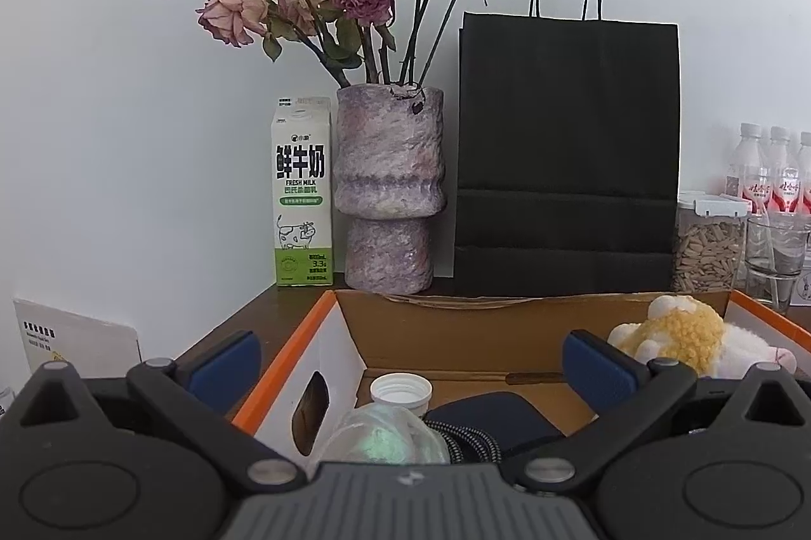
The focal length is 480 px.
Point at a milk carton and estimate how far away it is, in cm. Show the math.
Location: (302, 211)
Opposite edges: (300, 98), (303, 285)
Size in pixels = √((303 − 300)² + (285 − 98)²) = 187 px
True size ≈ 23.4 cm
Depth = focal length × true size / size in pixels = 480 × 23.4 / 187 = 60.1 cm
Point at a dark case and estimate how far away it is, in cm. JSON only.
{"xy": [492, 412], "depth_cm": 25.4}
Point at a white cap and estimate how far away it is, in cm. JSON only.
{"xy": [400, 390], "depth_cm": 30.4}
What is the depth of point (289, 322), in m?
0.466
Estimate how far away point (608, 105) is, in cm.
48.3
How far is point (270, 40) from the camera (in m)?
0.461
